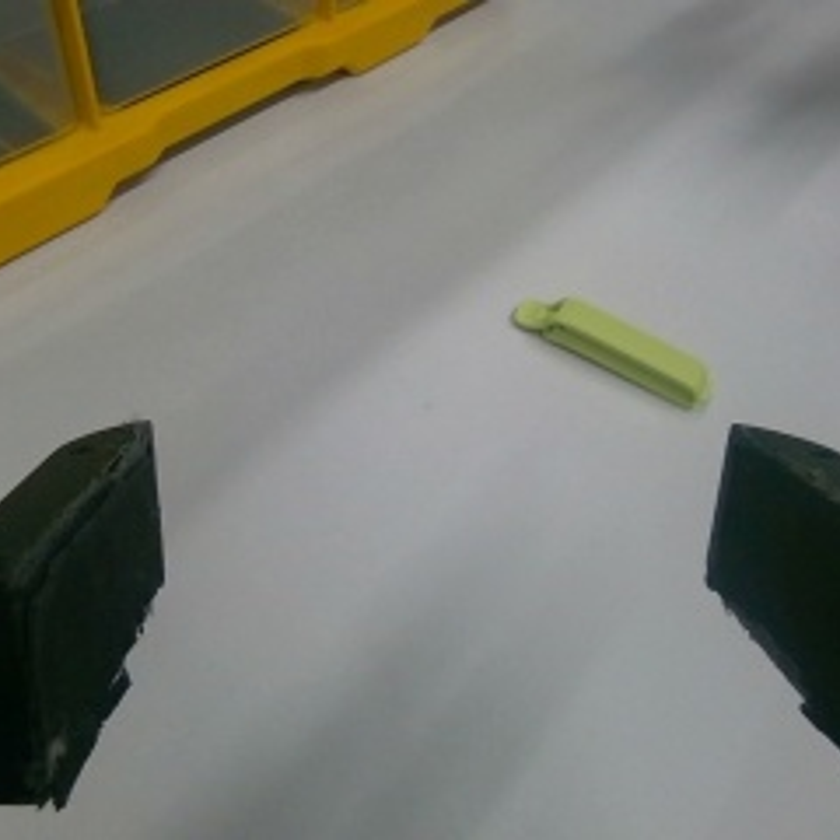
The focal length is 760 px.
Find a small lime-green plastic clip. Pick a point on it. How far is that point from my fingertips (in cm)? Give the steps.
Where the fingertips would meet: pixel (440, 463), depth ~ 11.2 cm
Small lime-green plastic clip: pixel (575, 323), depth ~ 24.7 cm
Ahead = object depth - fingertip depth = 24.7 - 11.2 = 13.5 cm
Right of the fingertips ~ 5.7 cm
Down from the fingertips ~ -3.7 cm
Distance = sqrt(ahead**2 + right**2 + down**2) = sqrt(13.5**2 + 5.7**2 + (-3.7)**2) = 15.1 cm
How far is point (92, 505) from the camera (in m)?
0.08
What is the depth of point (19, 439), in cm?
21.5
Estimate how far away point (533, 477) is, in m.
0.22
